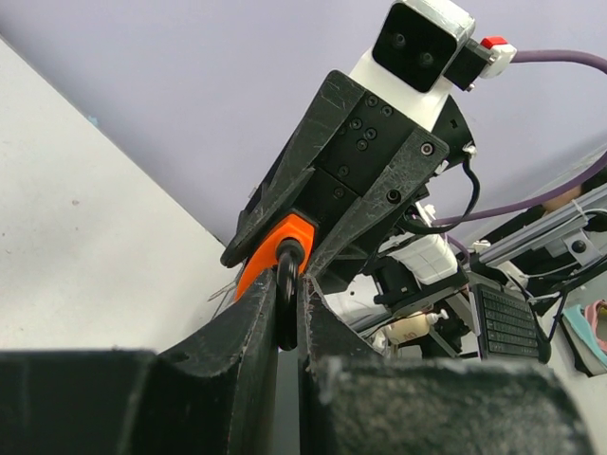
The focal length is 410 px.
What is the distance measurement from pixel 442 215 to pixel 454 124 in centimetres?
63.1

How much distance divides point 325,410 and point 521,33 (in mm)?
819

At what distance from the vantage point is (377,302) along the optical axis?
604 mm

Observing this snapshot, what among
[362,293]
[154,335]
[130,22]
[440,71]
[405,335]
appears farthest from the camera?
[405,335]

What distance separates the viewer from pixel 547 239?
74.8cm

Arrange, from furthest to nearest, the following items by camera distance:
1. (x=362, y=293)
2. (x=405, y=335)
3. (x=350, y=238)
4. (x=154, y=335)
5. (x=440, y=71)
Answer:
(x=405, y=335), (x=154, y=335), (x=362, y=293), (x=440, y=71), (x=350, y=238)

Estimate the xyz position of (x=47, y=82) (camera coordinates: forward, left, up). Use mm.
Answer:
(805, 505, 286)

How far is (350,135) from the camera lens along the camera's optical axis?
235 millimetres

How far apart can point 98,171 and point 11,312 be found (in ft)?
1.054

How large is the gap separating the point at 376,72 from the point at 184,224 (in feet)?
2.289

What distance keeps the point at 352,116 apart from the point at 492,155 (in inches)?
26.48

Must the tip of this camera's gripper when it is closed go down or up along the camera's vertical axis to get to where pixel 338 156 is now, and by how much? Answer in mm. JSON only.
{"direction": "up", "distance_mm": 60}

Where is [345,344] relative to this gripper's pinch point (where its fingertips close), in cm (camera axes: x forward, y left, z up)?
(-6.7, -1.4, -0.5)

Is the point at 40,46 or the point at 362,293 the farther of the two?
the point at 40,46

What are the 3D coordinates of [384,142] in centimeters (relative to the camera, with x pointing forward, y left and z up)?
(23.1, -4.6, 4.8)

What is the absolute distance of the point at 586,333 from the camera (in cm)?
236.0

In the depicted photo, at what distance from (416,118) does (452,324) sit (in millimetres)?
1425

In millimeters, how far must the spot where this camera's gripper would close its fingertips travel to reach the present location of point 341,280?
87

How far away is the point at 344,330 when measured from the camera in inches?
3.56

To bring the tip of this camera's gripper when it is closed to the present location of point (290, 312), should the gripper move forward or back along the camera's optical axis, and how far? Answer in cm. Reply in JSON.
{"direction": "back", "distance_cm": 2.1}

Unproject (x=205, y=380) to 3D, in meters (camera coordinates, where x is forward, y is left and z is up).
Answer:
(0.042, 0.010, -0.016)

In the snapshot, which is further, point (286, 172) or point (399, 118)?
point (399, 118)

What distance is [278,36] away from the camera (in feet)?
2.392

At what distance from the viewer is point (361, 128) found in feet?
0.763

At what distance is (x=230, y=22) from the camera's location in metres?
0.730

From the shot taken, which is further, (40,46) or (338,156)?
(40,46)

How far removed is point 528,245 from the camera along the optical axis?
0.765 m
